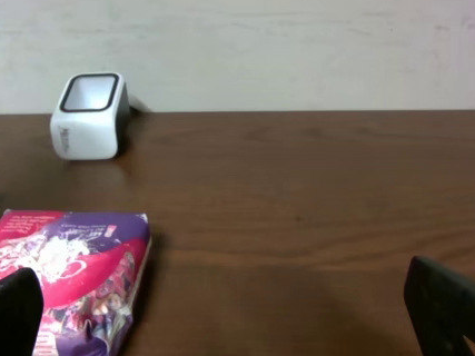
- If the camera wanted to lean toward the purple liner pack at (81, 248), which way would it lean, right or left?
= left
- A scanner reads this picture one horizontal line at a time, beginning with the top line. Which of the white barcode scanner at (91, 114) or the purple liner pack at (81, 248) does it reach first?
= the white barcode scanner
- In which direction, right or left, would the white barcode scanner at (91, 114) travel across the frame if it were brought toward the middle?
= right
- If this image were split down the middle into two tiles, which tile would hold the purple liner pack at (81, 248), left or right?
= left
